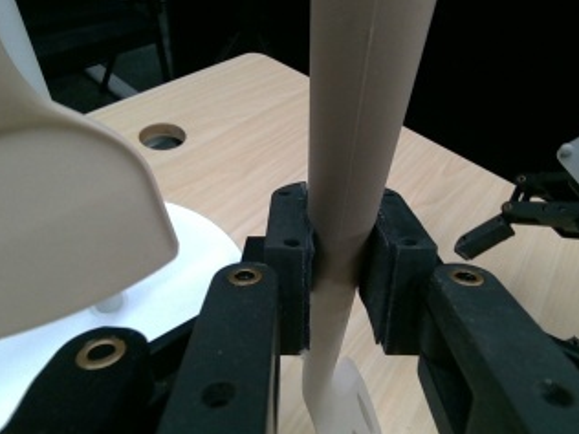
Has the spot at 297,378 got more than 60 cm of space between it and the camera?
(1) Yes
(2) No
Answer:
2
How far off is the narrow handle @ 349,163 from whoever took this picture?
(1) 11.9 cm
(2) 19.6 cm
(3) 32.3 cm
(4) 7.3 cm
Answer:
4
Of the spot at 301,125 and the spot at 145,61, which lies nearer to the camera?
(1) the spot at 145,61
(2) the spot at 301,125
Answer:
2
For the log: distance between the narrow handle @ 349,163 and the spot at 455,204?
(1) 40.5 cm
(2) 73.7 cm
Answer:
1
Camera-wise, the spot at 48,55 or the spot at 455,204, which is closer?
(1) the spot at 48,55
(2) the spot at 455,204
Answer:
2
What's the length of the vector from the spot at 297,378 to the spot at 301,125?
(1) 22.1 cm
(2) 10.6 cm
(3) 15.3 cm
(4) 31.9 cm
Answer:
4
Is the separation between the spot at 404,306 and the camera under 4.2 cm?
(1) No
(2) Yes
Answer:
1
